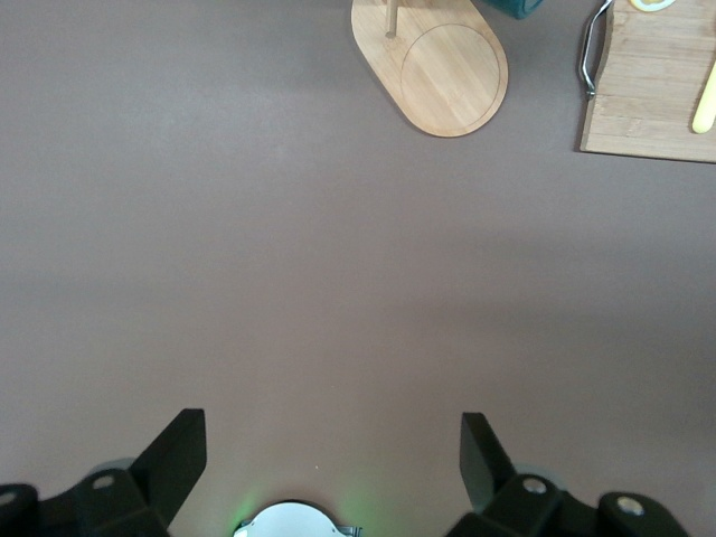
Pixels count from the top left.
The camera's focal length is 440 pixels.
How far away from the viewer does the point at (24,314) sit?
0.610 meters
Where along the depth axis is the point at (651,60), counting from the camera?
0.505 meters
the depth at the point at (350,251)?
0.581 meters
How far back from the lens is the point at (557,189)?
0.557 meters
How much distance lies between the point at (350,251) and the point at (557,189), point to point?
0.280 meters
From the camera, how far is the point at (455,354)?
0.612 meters
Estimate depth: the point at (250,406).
0.638 meters
